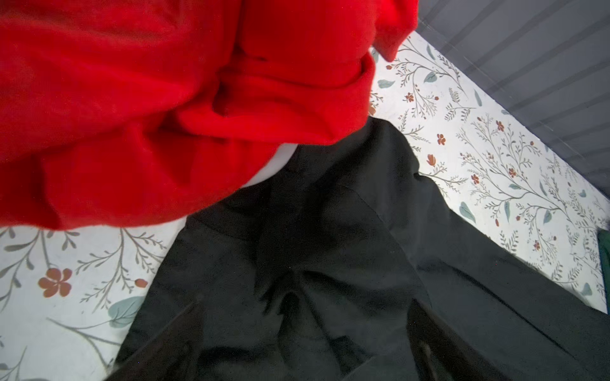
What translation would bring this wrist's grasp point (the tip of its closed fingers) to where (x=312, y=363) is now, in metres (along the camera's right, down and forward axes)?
(0.007, 0.080, 0.079)

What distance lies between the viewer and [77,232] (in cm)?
15.5

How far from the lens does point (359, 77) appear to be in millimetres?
93

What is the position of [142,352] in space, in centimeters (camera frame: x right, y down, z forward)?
(-5.1, 4.7, 6.6)

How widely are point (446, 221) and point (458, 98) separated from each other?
20.5 cm

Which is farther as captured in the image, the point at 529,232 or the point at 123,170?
the point at 529,232

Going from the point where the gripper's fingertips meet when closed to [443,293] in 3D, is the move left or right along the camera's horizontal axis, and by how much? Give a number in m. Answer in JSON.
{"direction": "right", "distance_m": 0.152}

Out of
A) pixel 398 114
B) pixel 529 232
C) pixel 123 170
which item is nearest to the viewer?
pixel 123 170

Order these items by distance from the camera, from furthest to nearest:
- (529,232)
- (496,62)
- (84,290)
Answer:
(496,62)
(529,232)
(84,290)

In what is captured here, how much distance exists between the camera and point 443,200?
0.818ft

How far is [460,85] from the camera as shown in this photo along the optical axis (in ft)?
1.13

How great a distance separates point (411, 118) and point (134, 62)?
310 mm

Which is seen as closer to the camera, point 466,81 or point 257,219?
point 257,219

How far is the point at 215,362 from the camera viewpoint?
16.2 centimetres

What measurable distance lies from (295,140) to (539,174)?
1.584 ft

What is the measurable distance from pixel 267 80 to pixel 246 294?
15.7cm

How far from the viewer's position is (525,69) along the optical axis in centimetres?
34.1

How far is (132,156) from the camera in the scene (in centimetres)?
6.5

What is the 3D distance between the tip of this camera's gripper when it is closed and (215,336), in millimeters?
113

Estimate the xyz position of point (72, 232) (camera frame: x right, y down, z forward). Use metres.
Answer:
(-0.168, 0.028, 0.154)

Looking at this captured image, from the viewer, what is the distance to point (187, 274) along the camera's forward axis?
0.17 metres

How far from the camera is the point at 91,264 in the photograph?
0.505 feet

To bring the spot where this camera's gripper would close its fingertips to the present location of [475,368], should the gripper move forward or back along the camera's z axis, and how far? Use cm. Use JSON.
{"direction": "back", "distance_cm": 3.4}

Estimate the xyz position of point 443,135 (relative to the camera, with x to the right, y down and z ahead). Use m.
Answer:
(0.198, -0.073, 0.306)

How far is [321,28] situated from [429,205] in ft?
0.74

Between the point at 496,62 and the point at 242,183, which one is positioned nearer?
the point at 242,183

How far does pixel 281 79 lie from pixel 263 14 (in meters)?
0.02
